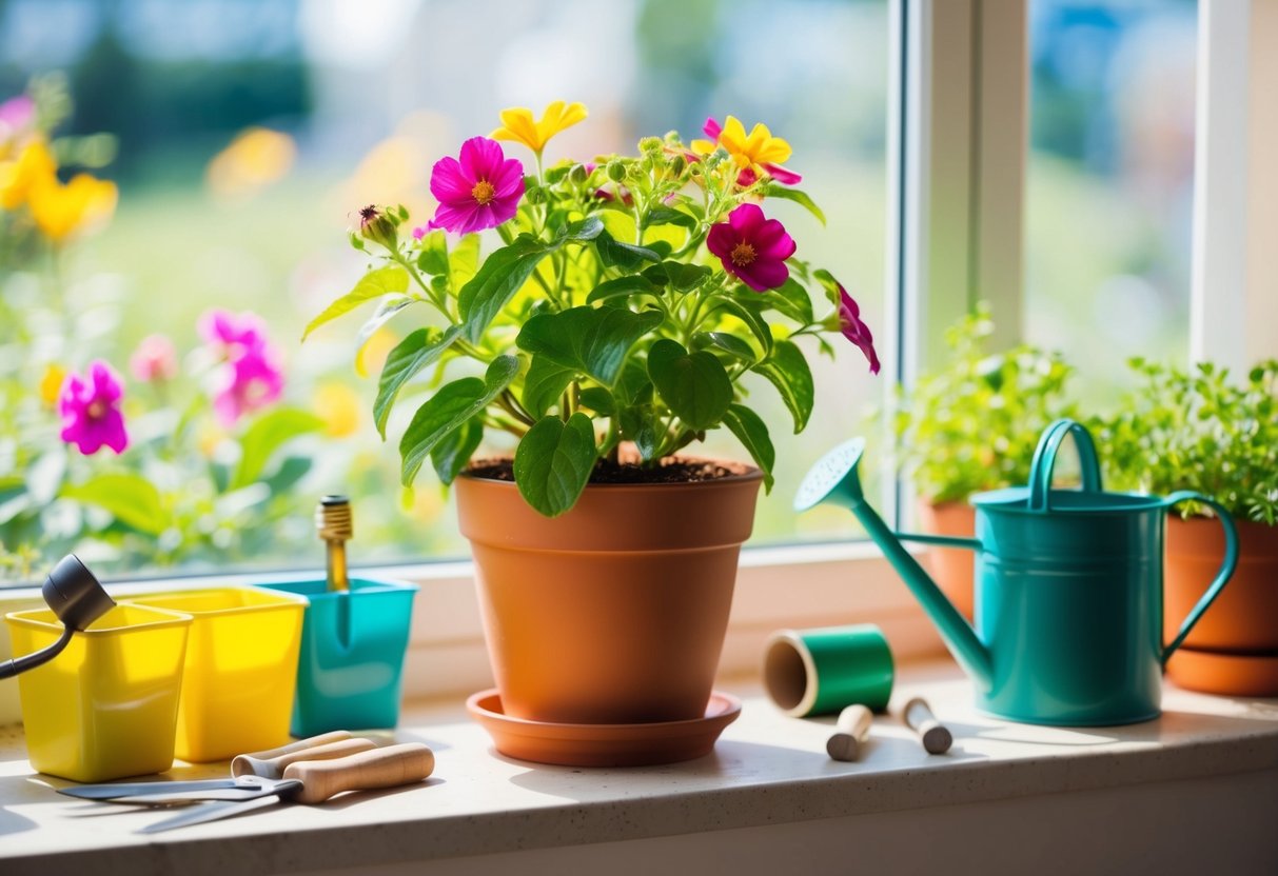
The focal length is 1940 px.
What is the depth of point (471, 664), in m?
1.312
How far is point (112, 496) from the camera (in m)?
1.375
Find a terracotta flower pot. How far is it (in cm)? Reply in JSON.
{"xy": [608, 594], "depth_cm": 107.2}
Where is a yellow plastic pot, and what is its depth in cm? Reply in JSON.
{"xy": [235, 670], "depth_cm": 110.6}
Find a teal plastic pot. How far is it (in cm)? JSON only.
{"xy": [350, 654], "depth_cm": 116.9}
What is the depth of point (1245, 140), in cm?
145.3
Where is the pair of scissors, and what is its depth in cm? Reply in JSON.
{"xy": [275, 779], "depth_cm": 104.5}
